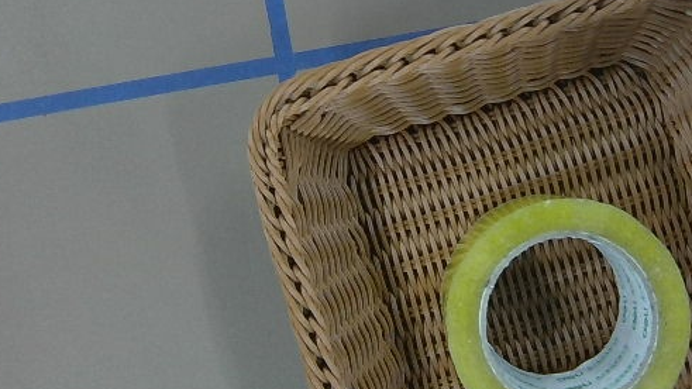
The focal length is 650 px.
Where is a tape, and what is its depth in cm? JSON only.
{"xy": [465, 324], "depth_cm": 29.7}
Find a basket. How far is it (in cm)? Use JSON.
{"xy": [402, 76], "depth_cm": 30.1}
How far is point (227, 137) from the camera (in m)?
0.364
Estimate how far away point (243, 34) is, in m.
0.368
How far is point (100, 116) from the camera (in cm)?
36.3
